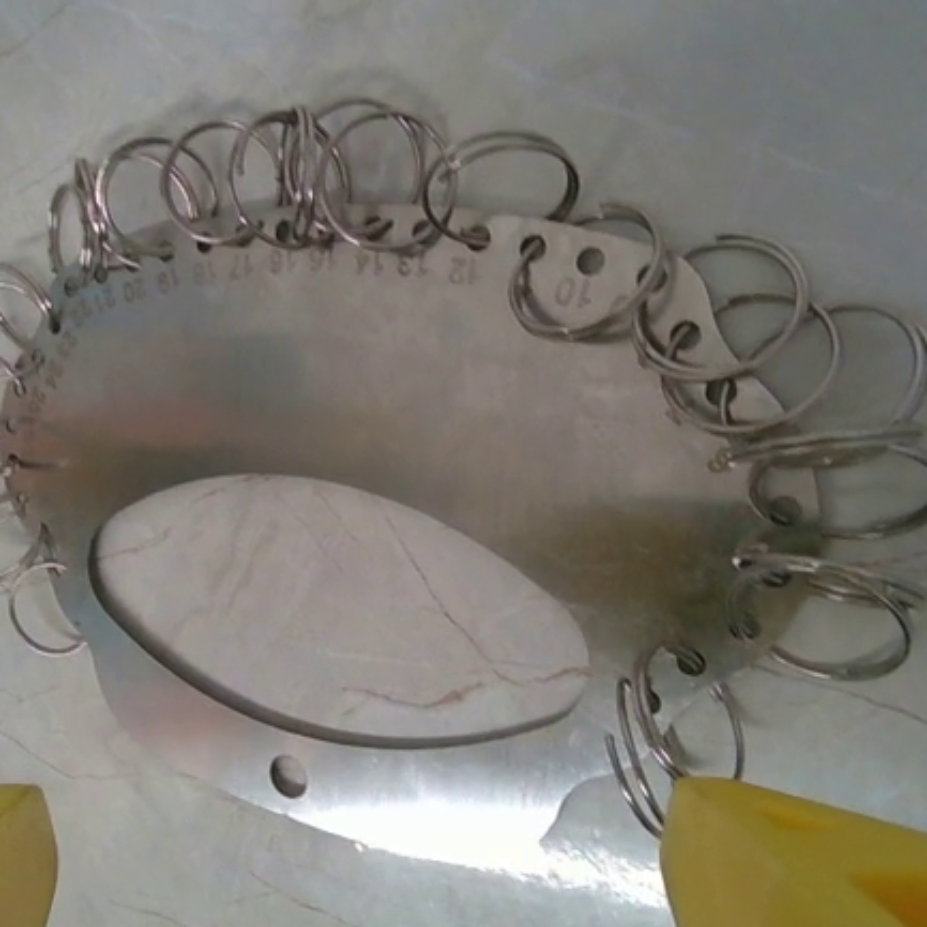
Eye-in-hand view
Which side of the fingers is the grey numbered plate at <373, 371> on, and how far over? Report lengths in cm. Answer: Right 0.4 centimetres
which way in the cam pic up or down so the jaws face the grey numbered plate at <373, 371> Answer: Up
How much reach is still needed along the approach axis to get level with the grey numbered plate at <373, 371>? Report lengths in cm. Answer: About 8.0 centimetres
